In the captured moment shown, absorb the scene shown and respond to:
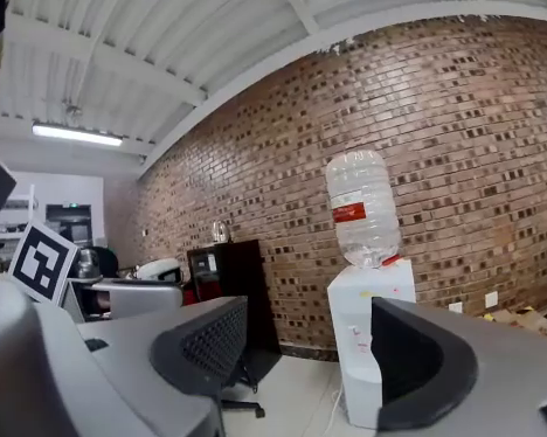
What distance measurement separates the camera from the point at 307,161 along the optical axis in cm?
115.3

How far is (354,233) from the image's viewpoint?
1.852ft

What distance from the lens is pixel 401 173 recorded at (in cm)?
83.0

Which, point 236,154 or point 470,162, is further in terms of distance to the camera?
point 236,154

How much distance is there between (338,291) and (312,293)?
0.686m

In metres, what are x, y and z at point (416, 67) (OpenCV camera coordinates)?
(0.891, -1.007, 0.680)

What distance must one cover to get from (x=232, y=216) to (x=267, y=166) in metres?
0.548

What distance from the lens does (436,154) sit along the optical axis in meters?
0.702

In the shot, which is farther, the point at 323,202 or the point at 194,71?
the point at 194,71

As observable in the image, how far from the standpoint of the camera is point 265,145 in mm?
1342

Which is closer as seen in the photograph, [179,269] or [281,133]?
[281,133]

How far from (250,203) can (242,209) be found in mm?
102

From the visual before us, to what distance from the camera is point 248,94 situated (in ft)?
4.746

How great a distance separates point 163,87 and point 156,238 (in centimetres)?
203.9

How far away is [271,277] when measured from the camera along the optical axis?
4.496 ft

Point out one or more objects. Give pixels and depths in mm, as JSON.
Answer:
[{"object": "dispenser", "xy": [353, 368], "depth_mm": 546}]

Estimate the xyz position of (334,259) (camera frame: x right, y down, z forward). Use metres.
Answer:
(0.393, 0.276, 1.086)

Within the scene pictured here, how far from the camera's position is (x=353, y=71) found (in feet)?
3.034
